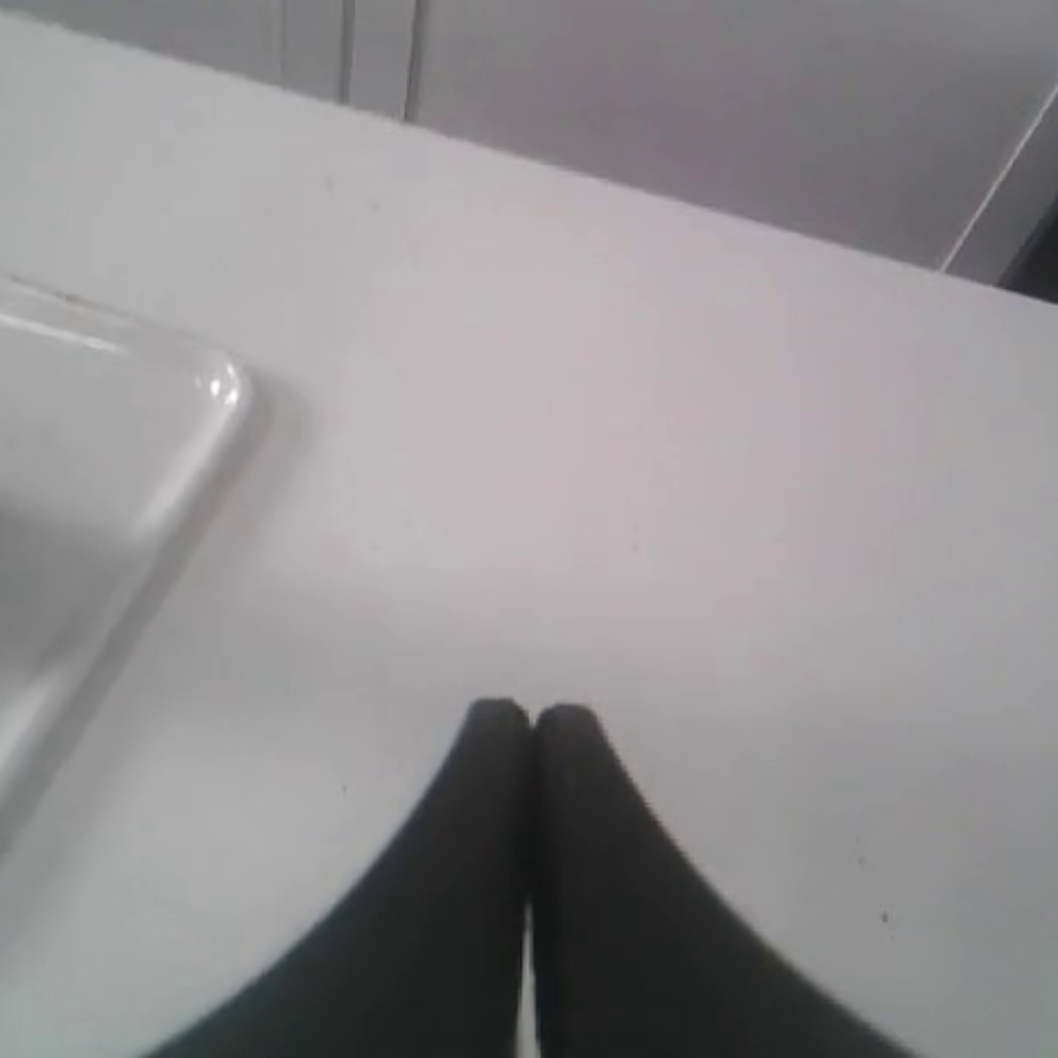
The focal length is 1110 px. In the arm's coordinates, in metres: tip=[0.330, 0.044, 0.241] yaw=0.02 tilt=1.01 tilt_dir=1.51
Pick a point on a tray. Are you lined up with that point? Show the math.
Tray: at (66, 428)
Going straight down, the gripper lands: below the image
Gap right in the image ≈ -0.148 m
Gap up in the image ≈ 0.239 m
Image right, in the arm's axes = (cos(yaw), sin(yaw)) = (cos(0.02), sin(0.02)) = (1.000, 0.020)
Image up, in the arm's axes = (-sin(yaw), cos(yaw)) = (-0.020, 1.000)
Move = gap right · image right + gap up · image up = -0.148 · (1.000, 0.020) + 0.239 · (-0.020, 1.000) = (-0.153, 0.236) m
Target = tip + move = (0.330, 0.044) + (-0.153, 0.236) = (0.177, 0.280) m
Length of the move = √((-0.153)² + 0.236²) = 0.281 m
Lined up (within 0.02 m)? 0.281 ≥ 0.02, so no
